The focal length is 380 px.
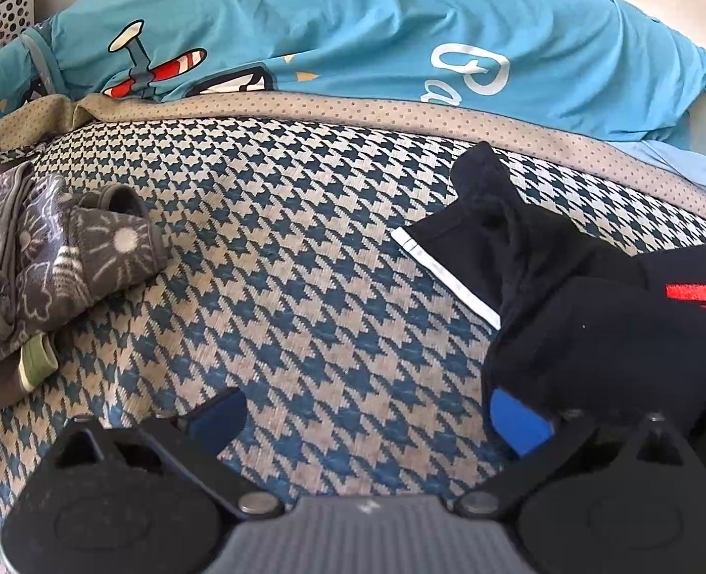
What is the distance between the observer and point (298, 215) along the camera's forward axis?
0.253m

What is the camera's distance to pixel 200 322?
208 mm

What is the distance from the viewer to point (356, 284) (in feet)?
0.730

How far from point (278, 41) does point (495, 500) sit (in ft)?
1.271

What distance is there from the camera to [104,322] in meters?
0.210

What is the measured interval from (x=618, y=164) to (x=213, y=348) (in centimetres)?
36.8

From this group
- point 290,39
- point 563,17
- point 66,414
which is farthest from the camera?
point 290,39

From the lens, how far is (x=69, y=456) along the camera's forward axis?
0.208 ft

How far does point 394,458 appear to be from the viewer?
0.546ft

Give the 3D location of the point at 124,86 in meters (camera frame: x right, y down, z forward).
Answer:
(-0.284, -0.249, 0.355)

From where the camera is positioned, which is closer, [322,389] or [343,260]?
[322,389]

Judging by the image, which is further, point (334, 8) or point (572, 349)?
point (334, 8)

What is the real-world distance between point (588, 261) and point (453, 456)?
127 millimetres

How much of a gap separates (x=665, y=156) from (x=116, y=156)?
54.7 centimetres

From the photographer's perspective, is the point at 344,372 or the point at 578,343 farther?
the point at 344,372

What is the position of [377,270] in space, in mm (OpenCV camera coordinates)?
(15, -10, 228)

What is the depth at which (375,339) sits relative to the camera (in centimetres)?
20.3

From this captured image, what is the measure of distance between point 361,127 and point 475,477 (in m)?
0.297

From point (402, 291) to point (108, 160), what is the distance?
0.316 meters

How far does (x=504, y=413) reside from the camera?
119 millimetres

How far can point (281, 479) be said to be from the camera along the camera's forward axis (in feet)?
0.521

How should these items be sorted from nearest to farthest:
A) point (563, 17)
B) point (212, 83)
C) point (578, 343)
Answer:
1. point (578, 343)
2. point (563, 17)
3. point (212, 83)

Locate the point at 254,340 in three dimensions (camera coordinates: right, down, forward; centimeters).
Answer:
(-5.4, 2.9, 20.2)
